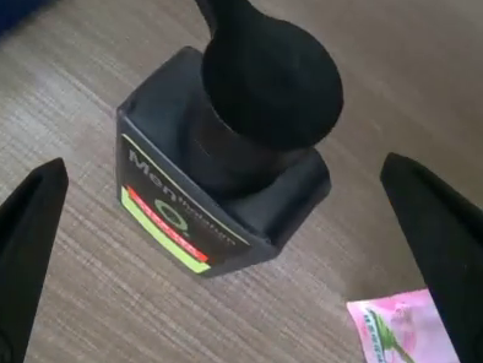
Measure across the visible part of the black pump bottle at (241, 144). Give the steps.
Physical size ≈ 6.0 cm
Edge pixels: (151, 75), (317, 203)
Size in the image = √((317 - 151)² + (203 - 75)²) = 210 px
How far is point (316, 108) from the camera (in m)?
0.080
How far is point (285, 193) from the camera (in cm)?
11.0
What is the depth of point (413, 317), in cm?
16.6
